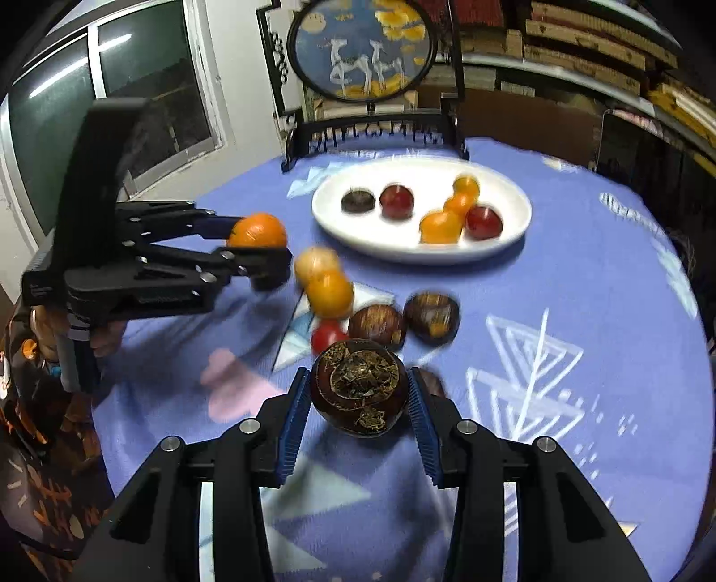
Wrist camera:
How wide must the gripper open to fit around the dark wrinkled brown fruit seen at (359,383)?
0.042 m.
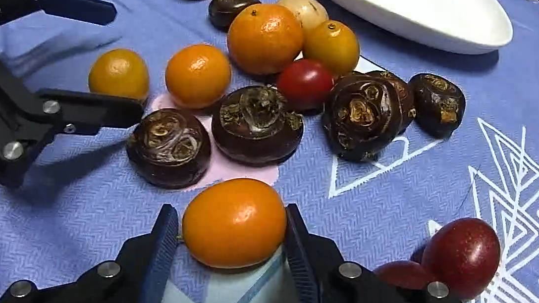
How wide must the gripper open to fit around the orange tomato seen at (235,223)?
0.039 m.
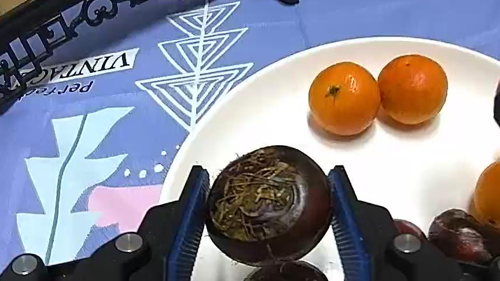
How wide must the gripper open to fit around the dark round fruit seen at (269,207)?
0.038 m.
